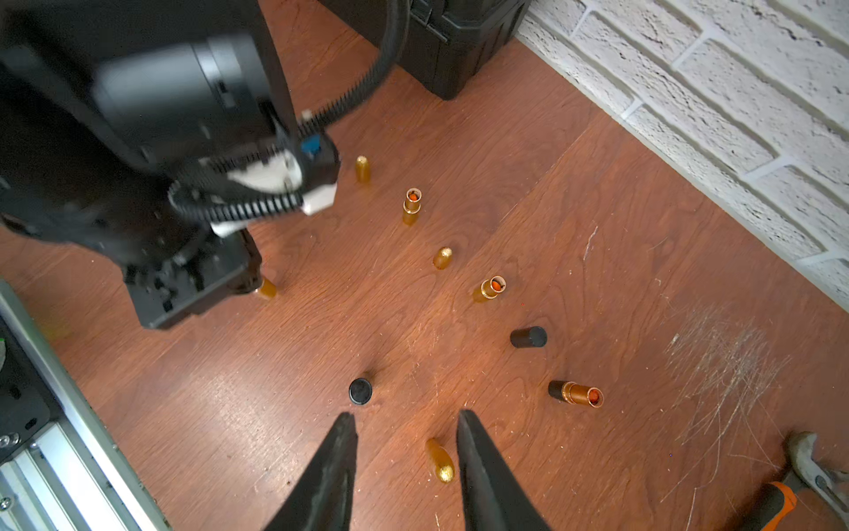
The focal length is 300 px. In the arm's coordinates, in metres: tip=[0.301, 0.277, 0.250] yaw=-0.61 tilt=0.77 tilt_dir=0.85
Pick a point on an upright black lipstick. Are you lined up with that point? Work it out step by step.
Upright black lipstick: pixel (361, 390)
Spot straight below the gripper: (388, 381)
Gap right in the picture ≈ -0.025 m
Gap up in the picture ≈ -0.003 m
Picture right, in the arm's axes = (cos(yaw), sin(yaw)) = (cos(-0.61), sin(-0.61)) = (0.820, -0.573)
Picture up, in the arm's axes = (-sin(yaw), cos(yaw)) = (0.573, 0.820)
Move = gap right × picture right + gap up × picture up = -0.025 × (0.820, -0.573) + (-0.003) × (0.573, 0.820) = (-0.022, 0.012) m
Target = tip + move = (0.301, 0.277) + (-0.022, 0.012) = (0.279, 0.289) m
Length of the move = √((-0.022)² + 0.012²) = 0.025 m
Lined up (within 0.02 m)? 0.025 ≥ 0.02, so no
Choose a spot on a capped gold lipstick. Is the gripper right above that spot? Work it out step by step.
Capped gold lipstick: pixel (441, 459)
Spot straight below the gripper: (388, 381)
Gap right in the picture ≈ 0.045 m
Gap up in the picture ≈ -0.056 m
Picture right, in the arm's axes = (cos(yaw), sin(yaw)) = (cos(-0.61), sin(-0.61)) = (0.820, -0.573)
Picture up, in the arm's axes = (-sin(yaw), cos(yaw)) = (0.573, 0.820)
Move = gap right × picture right + gap up × picture up = 0.045 × (0.820, -0.573) + (-0.056) × (0.573, 0.820) = (0.005, -0.072) m
Target = tip + move = (0.301, 0.277) + (0.005, -0.072) = (0.306, 0.205) m
Length of the move = √(0.005² + (-0.072)²) = 0.072 m
Lined up (within 0.02 m)? 0.072 ≥ 0.02, so no
